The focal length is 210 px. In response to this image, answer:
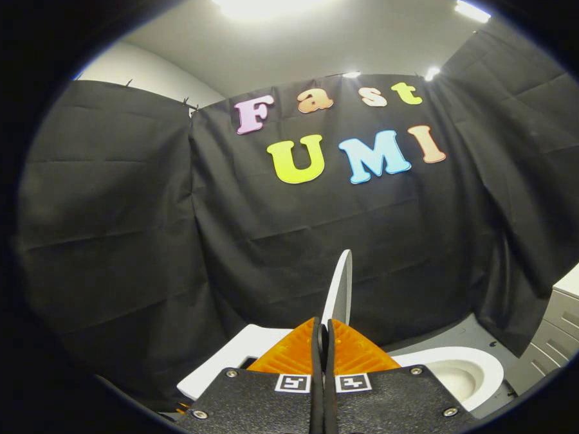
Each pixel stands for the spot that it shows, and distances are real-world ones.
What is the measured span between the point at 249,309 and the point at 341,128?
1.245 metres

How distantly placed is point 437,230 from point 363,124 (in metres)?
0.796

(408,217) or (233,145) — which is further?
(233,145)

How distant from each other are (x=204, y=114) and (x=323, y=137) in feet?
2.784

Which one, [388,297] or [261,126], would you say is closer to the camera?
[388,297]

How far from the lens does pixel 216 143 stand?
44.28 inches

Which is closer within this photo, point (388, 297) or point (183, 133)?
point (388, 297)

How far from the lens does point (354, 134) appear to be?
1021 mm

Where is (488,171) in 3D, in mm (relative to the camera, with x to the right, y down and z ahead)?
(979, -287, 649)

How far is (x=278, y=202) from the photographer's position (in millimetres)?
1057

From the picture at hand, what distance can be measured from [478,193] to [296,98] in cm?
126.4

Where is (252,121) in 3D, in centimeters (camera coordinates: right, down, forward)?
(-25.2, -66.6, 113.1)

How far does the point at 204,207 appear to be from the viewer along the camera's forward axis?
1.046 metres

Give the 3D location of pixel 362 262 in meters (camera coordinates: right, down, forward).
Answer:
(0.362, 0.266, 0.976)

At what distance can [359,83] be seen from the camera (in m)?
1.040

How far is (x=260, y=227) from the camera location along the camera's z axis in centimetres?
104.9

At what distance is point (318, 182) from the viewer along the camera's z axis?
1048 millimetres

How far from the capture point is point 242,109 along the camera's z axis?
1.152m

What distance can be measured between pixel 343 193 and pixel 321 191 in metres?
0.108

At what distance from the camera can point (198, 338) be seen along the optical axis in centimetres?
69.9

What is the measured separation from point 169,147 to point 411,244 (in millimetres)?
1451
